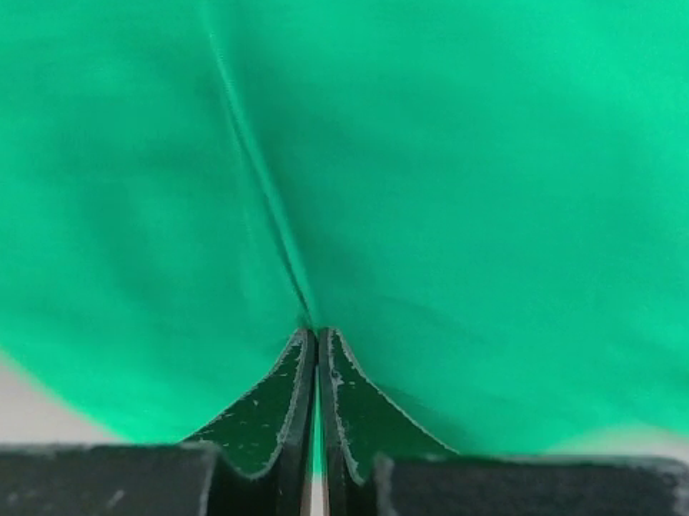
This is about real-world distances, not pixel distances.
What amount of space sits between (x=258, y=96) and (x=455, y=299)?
9.5 cm

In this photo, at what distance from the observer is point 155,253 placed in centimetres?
17.3

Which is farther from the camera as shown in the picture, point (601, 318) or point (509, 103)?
point (601, 318)

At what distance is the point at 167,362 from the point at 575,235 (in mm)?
147

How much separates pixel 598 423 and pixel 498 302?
7.8cm

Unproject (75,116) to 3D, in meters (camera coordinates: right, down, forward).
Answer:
(-0.078, -0.041, 0.160)

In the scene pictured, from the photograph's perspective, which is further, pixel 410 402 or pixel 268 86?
pixel 410 402

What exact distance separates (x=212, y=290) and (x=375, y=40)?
9.1 cm

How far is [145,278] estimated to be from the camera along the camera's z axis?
17.6 cm

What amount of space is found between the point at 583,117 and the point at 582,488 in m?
0.174

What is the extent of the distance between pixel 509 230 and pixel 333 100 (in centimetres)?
7.4

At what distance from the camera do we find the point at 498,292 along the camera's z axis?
199 millimetres

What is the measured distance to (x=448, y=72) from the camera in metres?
0.171

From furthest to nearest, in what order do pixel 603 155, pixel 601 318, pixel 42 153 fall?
pixel 601 318 → pixel 603 155 → pixel 42 153

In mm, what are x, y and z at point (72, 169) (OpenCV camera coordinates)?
(-81, -26, 165)

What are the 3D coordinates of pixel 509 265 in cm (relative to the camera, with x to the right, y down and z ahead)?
(5.8, 0.3, 19.7)

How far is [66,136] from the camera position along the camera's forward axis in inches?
6.36

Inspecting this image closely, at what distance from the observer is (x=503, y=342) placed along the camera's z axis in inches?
8.15

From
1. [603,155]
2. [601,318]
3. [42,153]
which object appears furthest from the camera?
[601,318]

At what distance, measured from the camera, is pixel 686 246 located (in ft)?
0.677

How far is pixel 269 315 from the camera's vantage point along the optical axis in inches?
7.31

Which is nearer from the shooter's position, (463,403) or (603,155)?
(603,155)

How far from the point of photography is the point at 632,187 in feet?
0.640
